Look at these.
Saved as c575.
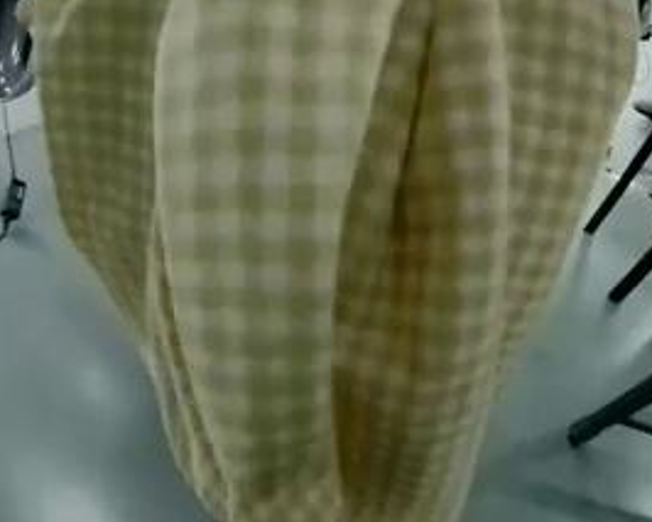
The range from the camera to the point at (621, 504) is 34.3 cm.
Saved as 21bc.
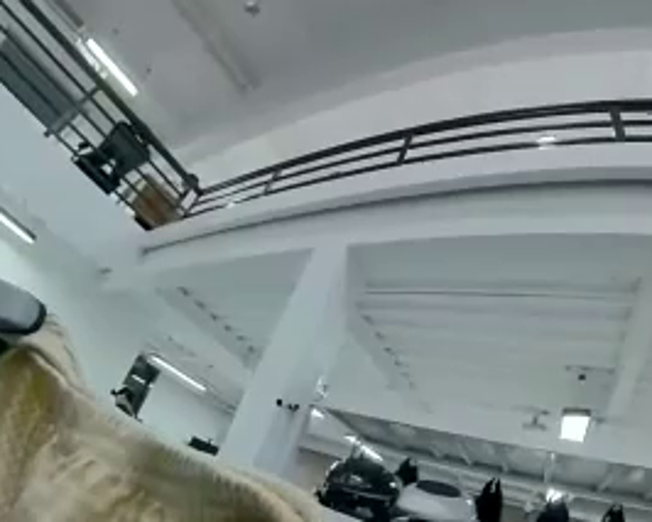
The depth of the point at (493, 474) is 143.4 cm.
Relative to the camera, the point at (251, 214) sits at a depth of 258.8 cm.
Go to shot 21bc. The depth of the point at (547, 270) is 188.1 cm.
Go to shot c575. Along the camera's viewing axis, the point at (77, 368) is 49.3 cm out.
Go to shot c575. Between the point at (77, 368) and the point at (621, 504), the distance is 81.6 cm.
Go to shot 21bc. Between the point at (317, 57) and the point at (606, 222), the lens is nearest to the point at (606, 222).
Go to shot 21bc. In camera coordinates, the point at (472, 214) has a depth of 166.8 cm.
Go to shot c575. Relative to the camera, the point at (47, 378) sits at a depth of 47.2 cm.
